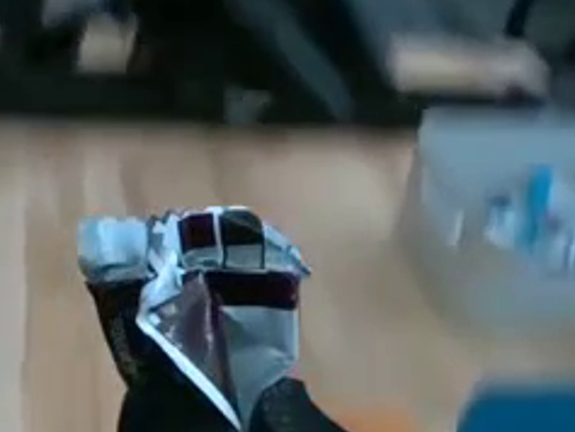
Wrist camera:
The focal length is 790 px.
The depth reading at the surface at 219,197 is 58.6 centimeters.
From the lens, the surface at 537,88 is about 82.2 centimeters away.
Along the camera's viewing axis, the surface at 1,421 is 38.7 centimeters out.
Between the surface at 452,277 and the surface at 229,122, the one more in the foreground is the surface at 452,277.
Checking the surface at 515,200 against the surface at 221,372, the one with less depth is the surface at 221,372.
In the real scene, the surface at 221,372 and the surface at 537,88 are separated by 77.9 centimeters, point to point.
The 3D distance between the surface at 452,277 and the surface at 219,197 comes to 17.7 centimeters.
